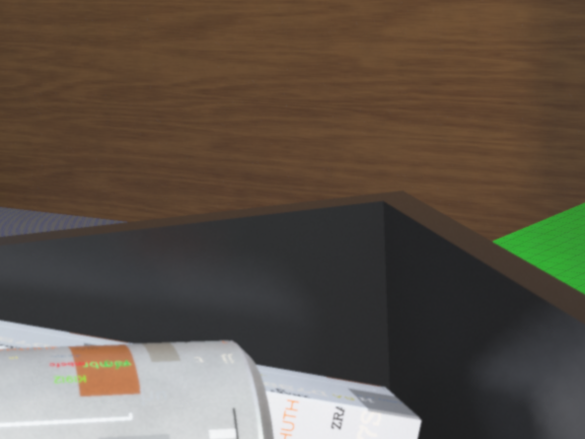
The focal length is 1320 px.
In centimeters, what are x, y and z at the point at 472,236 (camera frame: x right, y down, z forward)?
(5.8, 0.5, 42.5)

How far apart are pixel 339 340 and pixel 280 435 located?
0.092m

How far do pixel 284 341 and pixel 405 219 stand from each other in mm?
65

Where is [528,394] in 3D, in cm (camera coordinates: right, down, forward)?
(6.7, 5.0, 37.5)

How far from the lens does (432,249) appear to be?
0.436 m

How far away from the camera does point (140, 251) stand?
457 millimetres

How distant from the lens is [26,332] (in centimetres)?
41.2

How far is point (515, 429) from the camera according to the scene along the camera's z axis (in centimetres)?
38.7

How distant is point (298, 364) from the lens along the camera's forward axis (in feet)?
1.586

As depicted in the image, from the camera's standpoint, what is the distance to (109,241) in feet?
1.488

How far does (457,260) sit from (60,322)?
5.48 inches

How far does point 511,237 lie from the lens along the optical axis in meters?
0.873

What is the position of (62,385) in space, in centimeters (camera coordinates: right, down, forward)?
(-5.6, 4.1, 32.4)

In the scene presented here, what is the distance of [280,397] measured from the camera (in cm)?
39.7

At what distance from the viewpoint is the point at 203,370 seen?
0.337 meters
